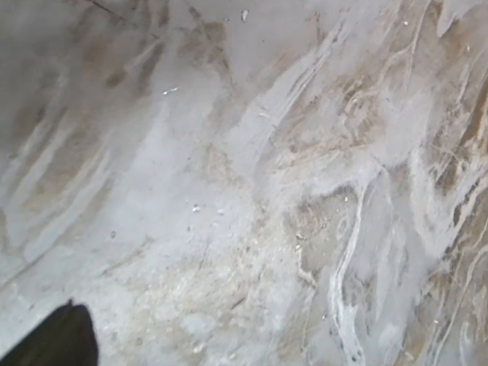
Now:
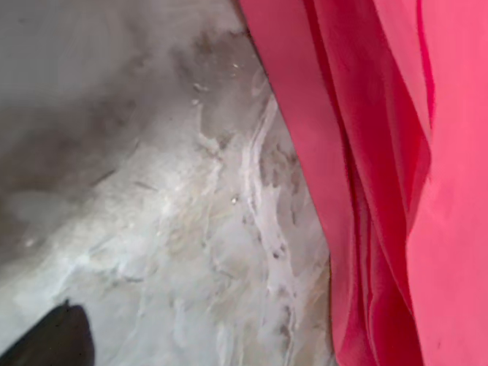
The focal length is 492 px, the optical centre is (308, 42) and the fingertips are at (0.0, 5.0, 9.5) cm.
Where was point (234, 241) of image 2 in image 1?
[323, 347]
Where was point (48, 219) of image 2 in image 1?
[205, 332]
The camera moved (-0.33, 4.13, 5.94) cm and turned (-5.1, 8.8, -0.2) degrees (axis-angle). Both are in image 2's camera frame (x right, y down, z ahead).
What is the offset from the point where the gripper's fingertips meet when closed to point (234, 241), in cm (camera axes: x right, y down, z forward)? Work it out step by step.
In image 1: (323, 347)
Lens distortion: small, but non-square pixels can throw off triangulation
Depth ≈ 14.5 cm
Right of the camera ≈ -2.2 cm
Down from the camera ≈ 5.5 cm
From the fingertips = (right, down, depth) - fingertips = (-2.2, 5.5, 14.5) - (0.0, 5.0, 9.5) = (-2.2, 0.5, 5.0) cm
Would the fingertips close on that exact spot? no
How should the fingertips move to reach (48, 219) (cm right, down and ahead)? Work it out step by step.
In image 1: (205, 332)
Lens distortion: small
Without the rotation = (205, 332) rotated by (5.1, -8.8, 0.2) degrees = (129, 286)
Parallax in x = 129 - 48 = 81 px
Pixels from centre = 129 - 308 = -179 px
Depth = (focal length × move right - pixels from centre × move ahead) / parallax = (492 × (-0.33) - (-179) × 5.94) / 81 = (-162.36 - (-1063.26)) / 81 = 900.9 / 81 = 11.1 cm
Right of the camera ≈ -5.9 cm
Down from the camera ≈ 3.7 cm
From the fingertips = (right, down, depth) - fingertips = (-5.9, 3.7, 11.1) - (0.0, 5.0, 9.5) = (-5.9, -1.3, 1.6) cm
Would the fingertips close on that exact spot? no
